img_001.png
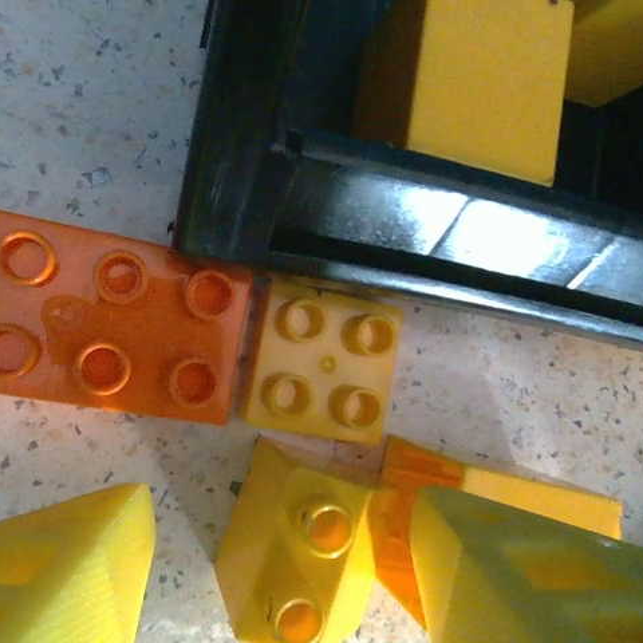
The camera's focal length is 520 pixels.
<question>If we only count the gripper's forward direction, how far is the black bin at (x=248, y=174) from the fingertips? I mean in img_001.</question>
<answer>approx. 0.9 centimeters</answer>
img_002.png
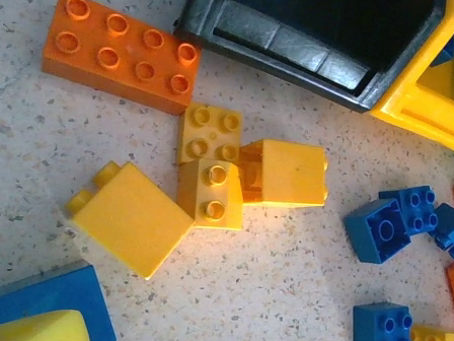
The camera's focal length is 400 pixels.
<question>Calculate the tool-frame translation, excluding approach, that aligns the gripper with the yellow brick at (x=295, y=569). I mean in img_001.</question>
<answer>right: 0.2 centimeters / down: 0.7 centimeters</answer>
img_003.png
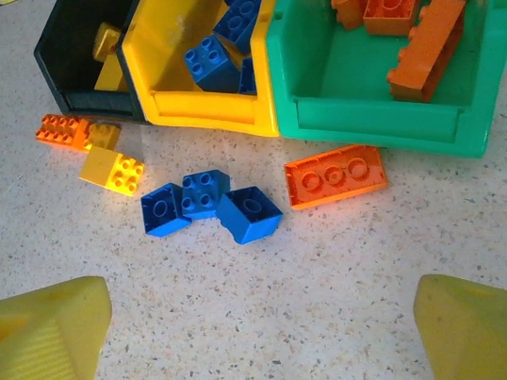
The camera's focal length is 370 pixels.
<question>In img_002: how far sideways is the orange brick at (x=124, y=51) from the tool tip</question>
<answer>left: 7.0 centimeters</answer>
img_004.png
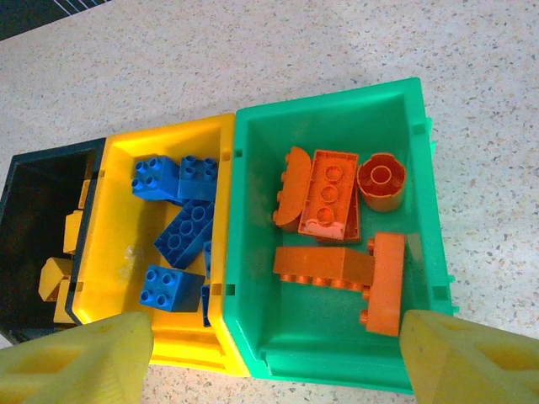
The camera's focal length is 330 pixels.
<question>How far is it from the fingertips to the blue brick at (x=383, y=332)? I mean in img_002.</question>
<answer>approx. 17.1 centimeters</answer>
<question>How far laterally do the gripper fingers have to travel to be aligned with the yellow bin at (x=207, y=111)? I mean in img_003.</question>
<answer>left: 3.8 centimeters</answer>
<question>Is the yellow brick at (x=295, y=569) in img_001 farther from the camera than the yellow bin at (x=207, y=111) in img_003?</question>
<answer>no</answer>
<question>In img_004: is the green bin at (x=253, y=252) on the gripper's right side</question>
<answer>no</answer>
